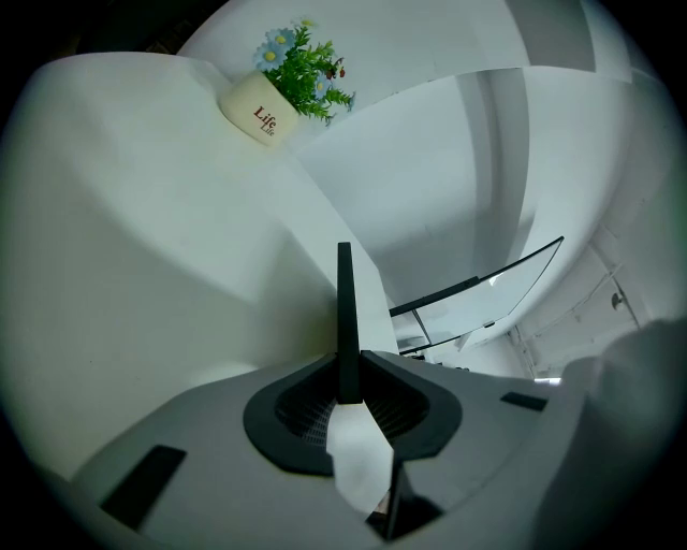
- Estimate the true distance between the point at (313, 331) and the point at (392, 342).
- 35.1 cm
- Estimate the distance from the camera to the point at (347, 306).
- 11.5 cm
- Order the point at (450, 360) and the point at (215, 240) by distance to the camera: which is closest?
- The point at (215, 240)
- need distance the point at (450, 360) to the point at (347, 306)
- 485.5 cm
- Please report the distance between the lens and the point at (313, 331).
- 16.8 cm
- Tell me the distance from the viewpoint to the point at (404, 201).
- 62.0 cm
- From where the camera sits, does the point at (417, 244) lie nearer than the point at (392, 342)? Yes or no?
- No
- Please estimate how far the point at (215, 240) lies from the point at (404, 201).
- 68.1 cm
